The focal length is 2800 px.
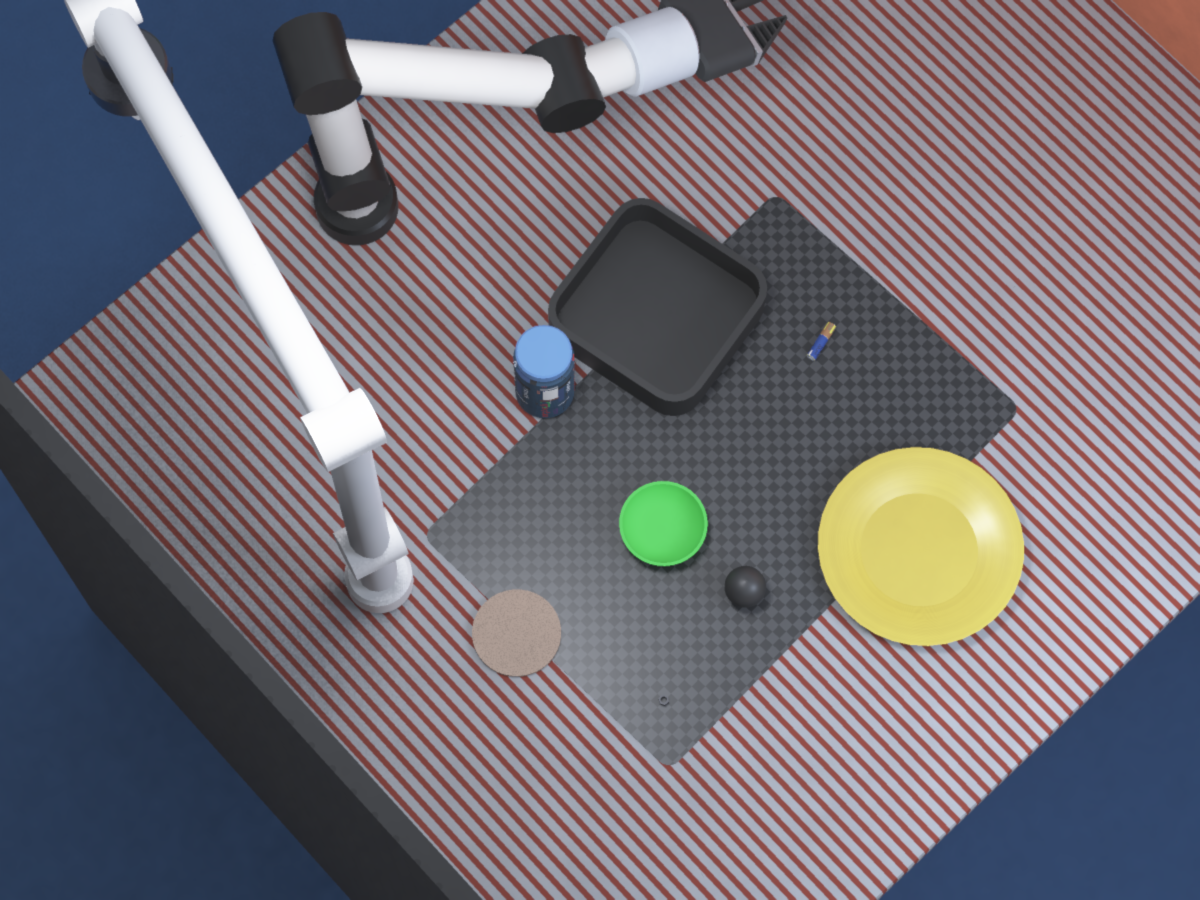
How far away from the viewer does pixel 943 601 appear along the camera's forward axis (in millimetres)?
2877

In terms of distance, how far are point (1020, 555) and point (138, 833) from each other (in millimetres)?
1331

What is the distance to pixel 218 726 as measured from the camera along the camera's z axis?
3.240 metres

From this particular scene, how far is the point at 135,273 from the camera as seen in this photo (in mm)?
3865

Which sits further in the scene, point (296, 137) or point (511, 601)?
point (296, 137)

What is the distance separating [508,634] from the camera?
2862 mm

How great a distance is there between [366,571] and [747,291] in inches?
21.27

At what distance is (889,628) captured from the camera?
9.366 ft

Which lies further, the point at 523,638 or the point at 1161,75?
the point at 1161,75

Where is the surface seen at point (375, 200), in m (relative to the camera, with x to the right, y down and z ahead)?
(-0.234, -0.260, 2.913)

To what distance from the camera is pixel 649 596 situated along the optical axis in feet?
9.448

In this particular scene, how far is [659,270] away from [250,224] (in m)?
0.625

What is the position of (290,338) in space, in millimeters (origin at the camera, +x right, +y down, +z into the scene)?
(-267, -96, 2417)

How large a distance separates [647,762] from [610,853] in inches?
3.92

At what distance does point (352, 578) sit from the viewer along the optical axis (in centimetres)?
284.7

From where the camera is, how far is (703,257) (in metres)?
2.992

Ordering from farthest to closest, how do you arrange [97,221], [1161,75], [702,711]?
[97,221], [1161,75], [702,711]
